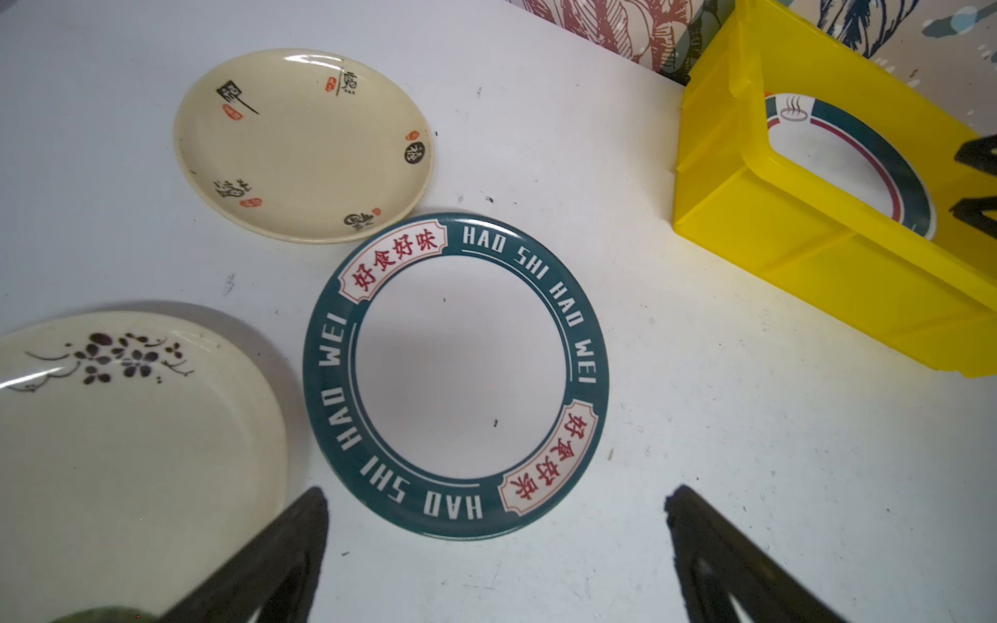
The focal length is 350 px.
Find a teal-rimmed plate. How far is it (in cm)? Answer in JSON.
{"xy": [456, 373], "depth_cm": 21.8}
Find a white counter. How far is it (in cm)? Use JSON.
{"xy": [755, 431], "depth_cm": 27.0}
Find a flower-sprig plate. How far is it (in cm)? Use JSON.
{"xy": [134, 431], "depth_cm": 16.3}
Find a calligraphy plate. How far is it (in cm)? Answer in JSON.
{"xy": [301, 145], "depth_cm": 24.0}
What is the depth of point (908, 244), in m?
0.250
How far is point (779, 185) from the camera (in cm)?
24.1
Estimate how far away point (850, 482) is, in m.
0.279
